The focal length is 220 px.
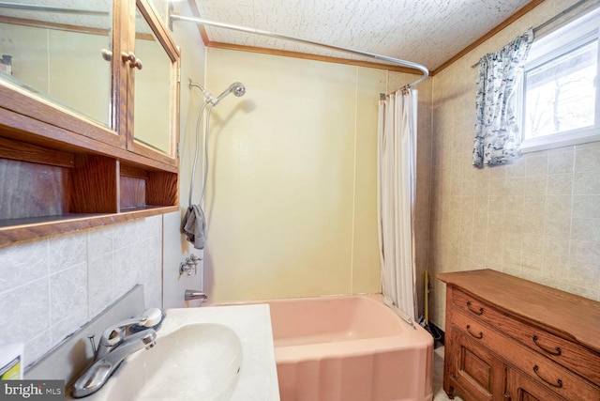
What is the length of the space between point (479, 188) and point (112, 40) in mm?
2074

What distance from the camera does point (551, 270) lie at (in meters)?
1.19

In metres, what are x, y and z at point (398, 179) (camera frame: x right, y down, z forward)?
(0.78, -0.16, 1.72)

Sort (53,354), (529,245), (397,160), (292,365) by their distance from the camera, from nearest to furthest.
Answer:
(53,354) → (292,365) → (529,245) → (397,160)

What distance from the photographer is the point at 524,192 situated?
1.33m

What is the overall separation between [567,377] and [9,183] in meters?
1.75

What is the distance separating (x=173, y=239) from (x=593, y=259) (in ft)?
6.97

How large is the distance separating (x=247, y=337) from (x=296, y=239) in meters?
1.13

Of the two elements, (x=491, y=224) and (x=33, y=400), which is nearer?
(x=33, y=400)

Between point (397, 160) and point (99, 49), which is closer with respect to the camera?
point (99, 49)

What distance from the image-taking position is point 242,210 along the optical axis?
181cm

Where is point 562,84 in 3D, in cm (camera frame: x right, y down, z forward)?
(148, -66, 123)

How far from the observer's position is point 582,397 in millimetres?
784

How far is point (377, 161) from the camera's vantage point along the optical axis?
1978 millimetres

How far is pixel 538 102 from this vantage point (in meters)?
1.35

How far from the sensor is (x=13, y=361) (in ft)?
1.12

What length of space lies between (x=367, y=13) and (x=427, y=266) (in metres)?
2.08

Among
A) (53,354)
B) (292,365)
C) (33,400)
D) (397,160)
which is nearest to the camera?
(33,400)

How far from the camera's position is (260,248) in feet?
6.05

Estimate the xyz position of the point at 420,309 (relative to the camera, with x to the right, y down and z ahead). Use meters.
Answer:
(1.12, 1.01, 2.03)

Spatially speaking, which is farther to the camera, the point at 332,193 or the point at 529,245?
the point at 332,193

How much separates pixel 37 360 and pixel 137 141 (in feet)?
1.79

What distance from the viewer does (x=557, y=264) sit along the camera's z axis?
117cm
